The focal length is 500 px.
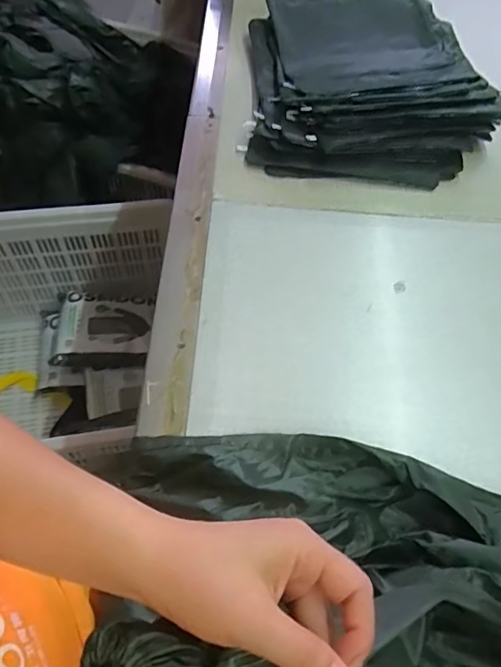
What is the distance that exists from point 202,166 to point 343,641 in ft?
1.94

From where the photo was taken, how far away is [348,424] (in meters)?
0.52

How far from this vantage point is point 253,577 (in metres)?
0.24

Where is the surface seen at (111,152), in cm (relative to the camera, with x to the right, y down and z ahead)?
(-34.2, -44.5, 122.2)

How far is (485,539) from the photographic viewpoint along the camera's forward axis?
42.4 cm

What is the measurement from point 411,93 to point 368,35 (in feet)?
0.63

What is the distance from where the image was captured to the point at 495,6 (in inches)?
38.84

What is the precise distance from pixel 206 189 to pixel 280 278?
0.552 ft

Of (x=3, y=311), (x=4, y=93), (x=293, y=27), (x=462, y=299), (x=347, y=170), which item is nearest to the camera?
(x=462, y=299)

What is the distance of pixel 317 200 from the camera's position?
67.9cm

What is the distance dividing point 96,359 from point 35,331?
0.28 meters

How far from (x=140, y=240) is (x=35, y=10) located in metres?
0.78

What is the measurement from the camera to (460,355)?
0.56 m

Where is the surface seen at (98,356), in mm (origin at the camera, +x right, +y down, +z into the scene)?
(-380, 58, 1259)

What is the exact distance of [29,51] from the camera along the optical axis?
47.18 inches

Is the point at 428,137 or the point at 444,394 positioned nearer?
the point at 444,394

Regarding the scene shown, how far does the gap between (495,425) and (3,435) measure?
470 millimetres

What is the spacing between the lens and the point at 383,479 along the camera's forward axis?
0.48m

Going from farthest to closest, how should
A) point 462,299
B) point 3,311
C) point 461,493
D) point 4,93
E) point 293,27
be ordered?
point 3,311
point 4,93
point 293,27
point 462,299
point 461,493

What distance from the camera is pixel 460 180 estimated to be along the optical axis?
70.1 centimetres

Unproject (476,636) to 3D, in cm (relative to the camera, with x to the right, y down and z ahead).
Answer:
(18.5, 24.8, 41.3)

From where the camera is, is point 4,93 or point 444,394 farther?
point 4,93

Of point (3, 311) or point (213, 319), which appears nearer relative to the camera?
point (213, 319)
